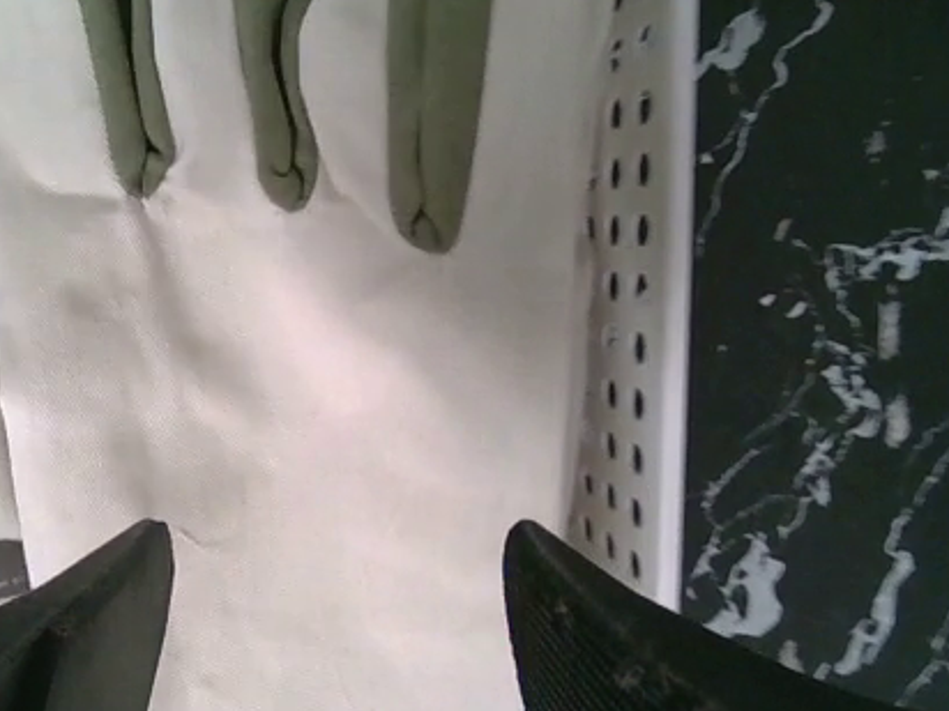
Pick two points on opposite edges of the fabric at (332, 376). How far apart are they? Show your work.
Actual span: about 13.9 cm
Endpoints: (1, 376), (579, 376)
Span in pixels = 579 - 1 = 578 px
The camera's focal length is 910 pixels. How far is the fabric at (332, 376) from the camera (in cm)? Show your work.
Distance = focal length * actual span / span in pixels = 910 * 13.9 / 578 = 21.9 cm
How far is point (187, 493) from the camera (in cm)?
21.7
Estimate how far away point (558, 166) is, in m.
0.209
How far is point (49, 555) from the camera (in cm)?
20.7
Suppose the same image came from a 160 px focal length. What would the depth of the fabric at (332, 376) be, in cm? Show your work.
Distance = focal length * actual span / span in pixels = 160 * 13.9 / 578 = 3.8 cm
